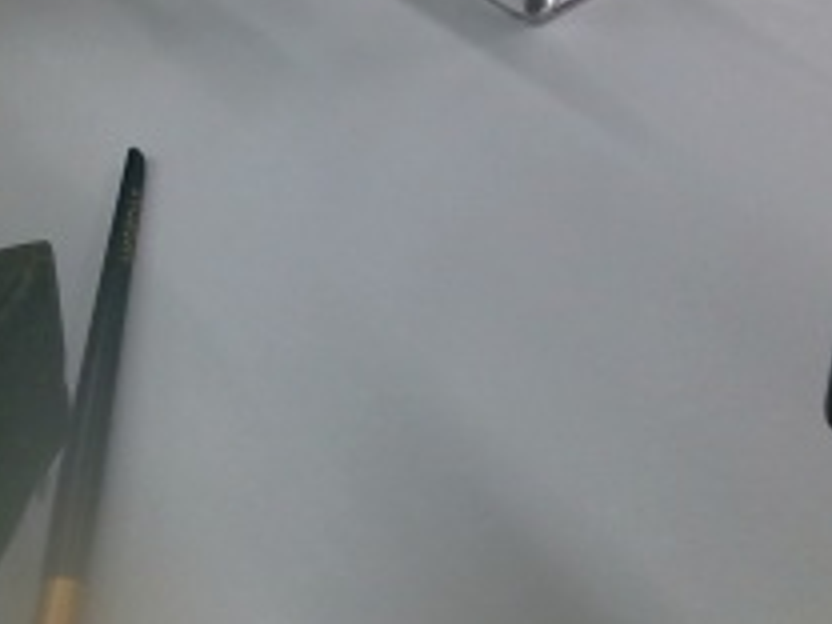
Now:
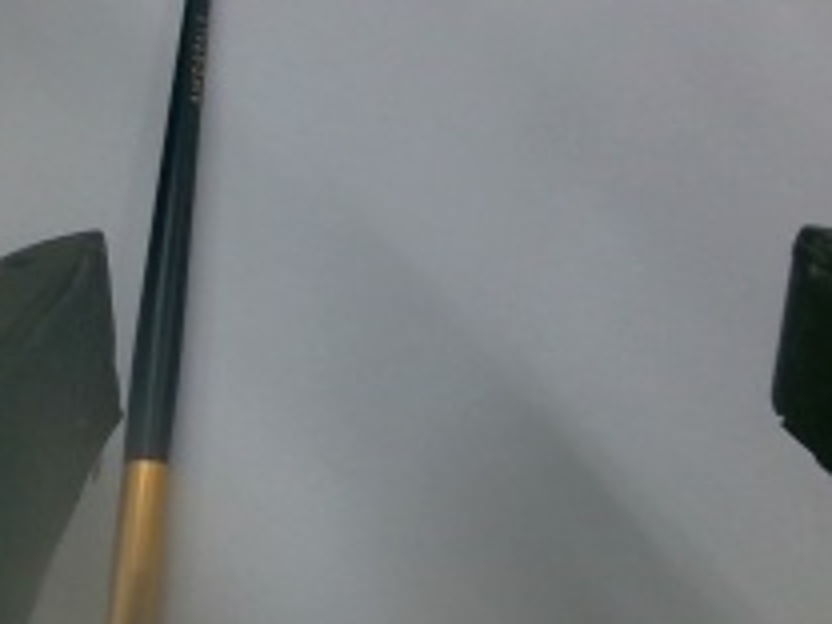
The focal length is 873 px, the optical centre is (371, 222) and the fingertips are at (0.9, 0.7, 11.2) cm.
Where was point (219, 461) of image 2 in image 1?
[143, 577]
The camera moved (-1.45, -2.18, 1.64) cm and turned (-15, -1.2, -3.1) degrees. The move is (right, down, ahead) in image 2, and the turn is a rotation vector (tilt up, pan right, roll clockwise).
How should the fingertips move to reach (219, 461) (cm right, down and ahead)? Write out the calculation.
Same point in image 1: (143, 577)
Lens distortion: small
Corrected for the turn = (143, 577) rotated by (15, 1.2, 3.1) degrees = (165, 319)
Parallax in y = 319 - 461 = -142 px
Pixels from centre = 319 - 222 = 97 px
Depth = (focal length * move down - pixels from centre * move ahead) / parallax = (873 * (-2.18) - 97 * 1.64) / (-142) = (-1903.14 - 159.08) / (-142) = -2062.22 / (-142) = 14.5 cm
Right of the camera = (x - centre x) * depth / focal length = (219 - 371) * 14.5 / 873 = -2.5 cm
Down from the camera = (y - centre y) * depth / focal length = (461 - 222) * 14.5 / 873 = 4.0 cm
From the fingertips = (right, down, depth) - fingertips = (-2.5, 4.0, 14.5) - (0.9, 0.7, 11.2) = (-3.4, 3.3, 3.3) cm
Would the fingertips close on that exact spot? no
